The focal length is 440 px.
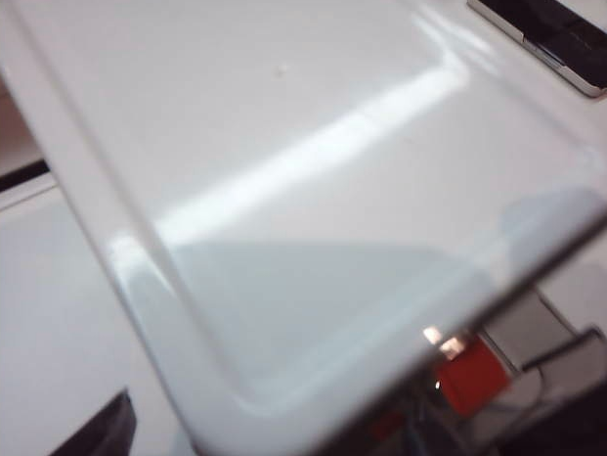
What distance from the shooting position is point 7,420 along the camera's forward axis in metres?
0.22

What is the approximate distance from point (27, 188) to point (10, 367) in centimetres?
12.1

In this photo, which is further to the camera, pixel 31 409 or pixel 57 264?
pixel 57 264

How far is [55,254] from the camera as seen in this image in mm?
269

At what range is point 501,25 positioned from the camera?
41.6 cm

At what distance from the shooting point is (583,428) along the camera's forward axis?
4.54 inches

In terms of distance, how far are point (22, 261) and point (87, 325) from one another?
0.200 ft

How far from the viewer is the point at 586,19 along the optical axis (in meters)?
0.44

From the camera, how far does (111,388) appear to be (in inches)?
8.97

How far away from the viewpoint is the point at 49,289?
0.26 m

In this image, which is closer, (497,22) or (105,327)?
(105,327)

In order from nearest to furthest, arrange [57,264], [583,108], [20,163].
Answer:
[57,264] < [20,163] < [583,108]

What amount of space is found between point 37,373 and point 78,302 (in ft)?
0.13

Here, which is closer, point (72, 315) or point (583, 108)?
point (72, 315)

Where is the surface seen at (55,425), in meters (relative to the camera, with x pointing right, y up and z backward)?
(-0.120, -0.096, -0.217)

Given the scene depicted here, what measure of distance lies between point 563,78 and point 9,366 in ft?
1.49

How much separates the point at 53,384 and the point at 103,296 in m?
0.05

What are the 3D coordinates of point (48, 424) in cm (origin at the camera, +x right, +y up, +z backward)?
(-12.4, -9.5, -21.7)

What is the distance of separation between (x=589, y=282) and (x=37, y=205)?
13.88 inches

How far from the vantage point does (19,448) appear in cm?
21.0

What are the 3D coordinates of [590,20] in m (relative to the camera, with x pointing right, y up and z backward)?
(0.285, 0.206, -0.437)

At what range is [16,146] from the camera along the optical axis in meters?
0.32

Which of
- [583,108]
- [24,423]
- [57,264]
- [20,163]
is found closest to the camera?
[24,423]
